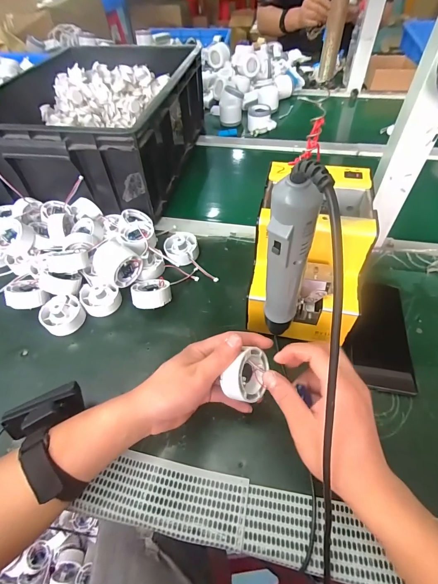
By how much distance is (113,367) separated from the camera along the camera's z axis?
0.39 m

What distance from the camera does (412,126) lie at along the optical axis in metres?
0.35

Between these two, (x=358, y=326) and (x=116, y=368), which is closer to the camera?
(x=116, y=368)

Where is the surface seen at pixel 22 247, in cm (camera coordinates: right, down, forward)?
(-31.1, -7.1, 48.6)

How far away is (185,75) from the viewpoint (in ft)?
2.08

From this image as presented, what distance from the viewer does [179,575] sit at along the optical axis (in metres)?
0.38

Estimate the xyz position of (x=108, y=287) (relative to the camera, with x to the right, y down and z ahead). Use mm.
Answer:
(-163, -7, 453)

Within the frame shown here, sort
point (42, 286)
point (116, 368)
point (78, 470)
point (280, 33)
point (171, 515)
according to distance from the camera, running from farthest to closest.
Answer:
point (280, 33) → point (42, 286) → point (116, 368) → point (171, 515) → point (78, 470)

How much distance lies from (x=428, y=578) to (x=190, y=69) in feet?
2.73

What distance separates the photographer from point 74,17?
1.46 m

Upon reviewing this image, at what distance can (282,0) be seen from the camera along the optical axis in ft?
4.00

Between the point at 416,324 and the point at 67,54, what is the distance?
943 mm

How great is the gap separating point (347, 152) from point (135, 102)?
1.683 feet

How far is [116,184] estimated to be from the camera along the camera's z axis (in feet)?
1.70

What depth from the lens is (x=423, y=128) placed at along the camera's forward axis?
1.138 feet

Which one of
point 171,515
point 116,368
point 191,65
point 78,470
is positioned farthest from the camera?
point 191,65

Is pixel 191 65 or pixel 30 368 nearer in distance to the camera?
pixel 30 368

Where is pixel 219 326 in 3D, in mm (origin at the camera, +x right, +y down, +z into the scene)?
(0, 47, 426)

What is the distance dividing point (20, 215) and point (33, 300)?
0.632 ft

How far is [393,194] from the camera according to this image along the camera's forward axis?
41.3 cm

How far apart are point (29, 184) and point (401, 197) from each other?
60.4cm

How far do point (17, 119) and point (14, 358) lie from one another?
0.51 metres
